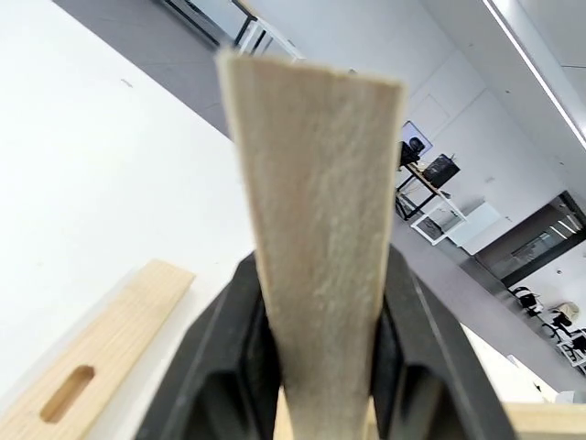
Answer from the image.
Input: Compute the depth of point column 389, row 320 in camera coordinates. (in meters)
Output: It's roughly 0.057 m from the lens.
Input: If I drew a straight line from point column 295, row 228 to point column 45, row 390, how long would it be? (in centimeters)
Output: That's roughly 19.2 cm.
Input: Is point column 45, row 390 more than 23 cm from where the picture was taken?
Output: No.
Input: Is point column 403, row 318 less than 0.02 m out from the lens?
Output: No.
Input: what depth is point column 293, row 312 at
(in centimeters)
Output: Around 5.8 cm.
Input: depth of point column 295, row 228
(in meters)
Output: 0.053 m or so.
